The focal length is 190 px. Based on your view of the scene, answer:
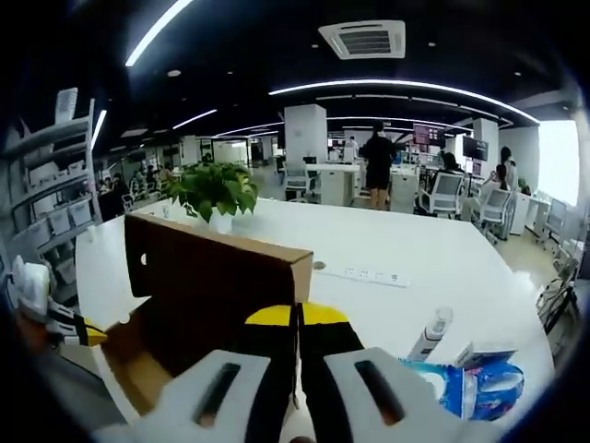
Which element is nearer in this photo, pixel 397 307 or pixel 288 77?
pixel 397 307

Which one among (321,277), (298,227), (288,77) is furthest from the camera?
(288,77)

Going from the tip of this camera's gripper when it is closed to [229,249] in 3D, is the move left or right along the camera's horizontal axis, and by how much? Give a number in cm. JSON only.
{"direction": "left", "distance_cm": 6.7}

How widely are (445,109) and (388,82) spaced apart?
2451 millimetres

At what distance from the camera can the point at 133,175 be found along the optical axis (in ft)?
14.574

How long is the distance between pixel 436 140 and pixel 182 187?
3.384m

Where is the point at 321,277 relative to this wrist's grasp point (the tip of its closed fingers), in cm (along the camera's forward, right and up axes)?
(35.2, 5.4, -9.6)

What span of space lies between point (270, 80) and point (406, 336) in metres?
4.344

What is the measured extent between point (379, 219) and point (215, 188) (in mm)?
713

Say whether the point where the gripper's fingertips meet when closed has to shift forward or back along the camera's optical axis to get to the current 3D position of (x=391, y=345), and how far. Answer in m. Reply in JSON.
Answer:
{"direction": "forward", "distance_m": 0.132}

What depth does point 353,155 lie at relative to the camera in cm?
527.1

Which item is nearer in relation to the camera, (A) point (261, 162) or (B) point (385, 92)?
(B) point (385, 92)

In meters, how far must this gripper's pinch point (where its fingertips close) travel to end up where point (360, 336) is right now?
0.256

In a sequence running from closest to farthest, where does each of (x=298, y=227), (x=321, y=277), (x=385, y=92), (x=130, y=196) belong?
1. (x=321, y=277)
2. (x=298, y=227)
3. (x=385, y=92)
4. (x=130, y=196)

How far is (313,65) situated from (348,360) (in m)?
3.839

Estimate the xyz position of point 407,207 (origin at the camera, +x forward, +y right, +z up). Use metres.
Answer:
(2.689, 1.758, 0.173)

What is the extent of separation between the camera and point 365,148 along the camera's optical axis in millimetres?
2499

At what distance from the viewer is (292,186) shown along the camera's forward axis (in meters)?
3.546

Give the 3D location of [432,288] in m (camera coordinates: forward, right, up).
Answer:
(0.375, 0.343, -0.176)

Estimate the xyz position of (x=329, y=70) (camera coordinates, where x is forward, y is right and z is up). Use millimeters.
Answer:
(2825, 628, 2759)

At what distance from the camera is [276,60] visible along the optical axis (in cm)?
248.2

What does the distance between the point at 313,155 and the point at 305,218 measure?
4.817 metres

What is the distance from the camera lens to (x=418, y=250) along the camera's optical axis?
553 mm

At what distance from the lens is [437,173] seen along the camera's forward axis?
185.6cm

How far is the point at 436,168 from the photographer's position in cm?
238.0

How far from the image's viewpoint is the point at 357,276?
0.470m

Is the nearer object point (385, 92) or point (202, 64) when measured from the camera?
point (202, 64)
